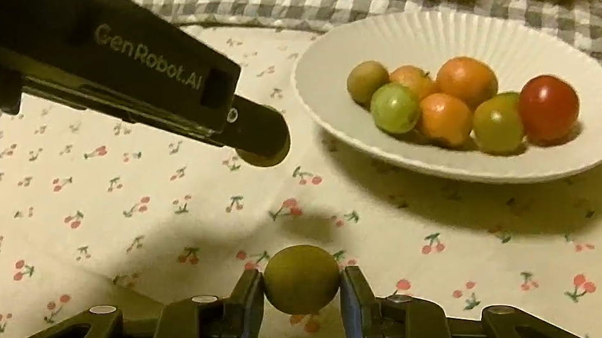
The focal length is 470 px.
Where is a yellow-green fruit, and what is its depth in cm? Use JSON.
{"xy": [301, 277], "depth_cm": 12.8}
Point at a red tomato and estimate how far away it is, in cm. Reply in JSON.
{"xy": [548, 102], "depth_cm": 23.4}
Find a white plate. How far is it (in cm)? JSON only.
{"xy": [517, 51], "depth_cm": 32.2}
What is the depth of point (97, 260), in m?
0.223
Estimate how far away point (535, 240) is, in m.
0.211
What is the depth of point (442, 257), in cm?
20.9
